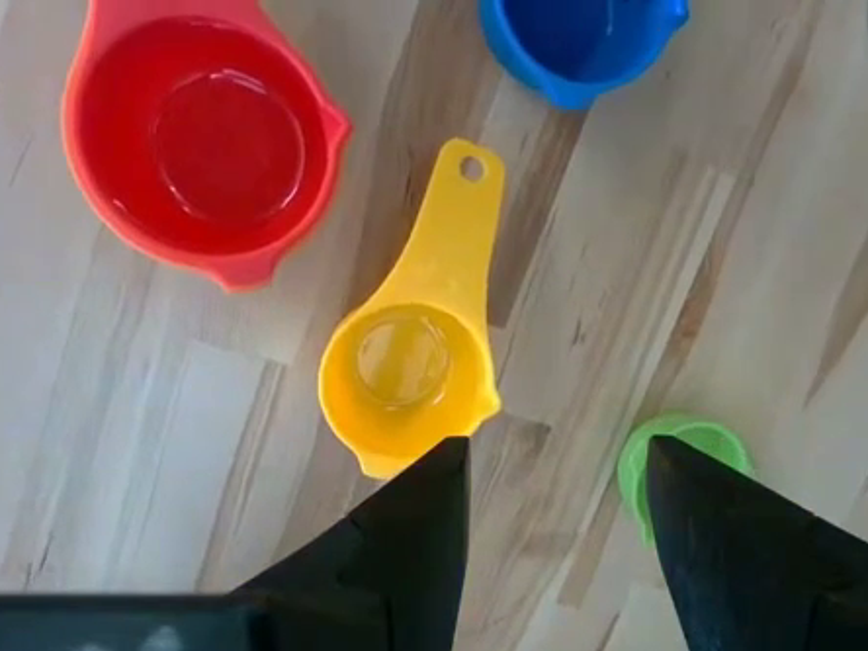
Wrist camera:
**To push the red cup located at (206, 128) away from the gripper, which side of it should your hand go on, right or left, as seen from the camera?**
right

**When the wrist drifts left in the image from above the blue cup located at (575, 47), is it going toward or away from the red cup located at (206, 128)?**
toward

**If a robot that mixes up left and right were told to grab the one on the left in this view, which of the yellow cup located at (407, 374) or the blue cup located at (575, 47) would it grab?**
the blue cup

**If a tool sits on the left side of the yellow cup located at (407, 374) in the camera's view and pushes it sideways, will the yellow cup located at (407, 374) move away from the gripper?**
no

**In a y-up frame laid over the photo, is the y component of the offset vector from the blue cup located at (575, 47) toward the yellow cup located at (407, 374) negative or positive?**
negative

